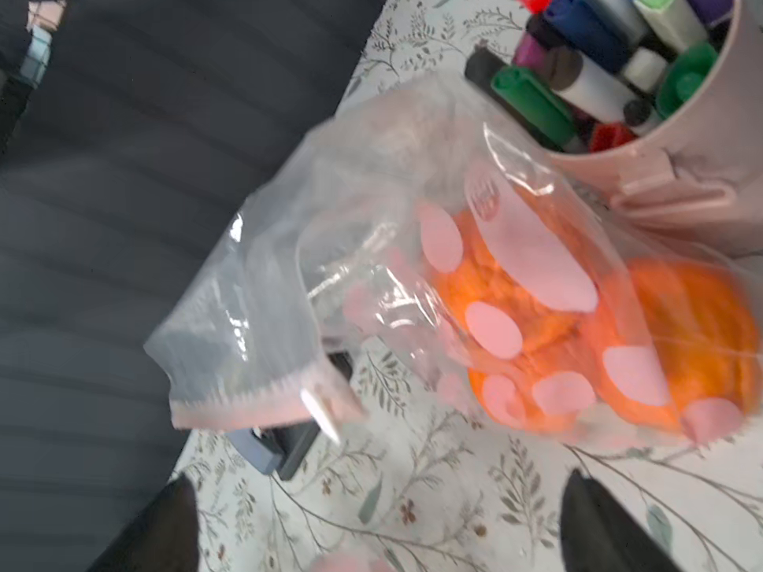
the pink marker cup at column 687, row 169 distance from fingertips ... 0.16m
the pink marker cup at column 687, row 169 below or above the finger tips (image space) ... above
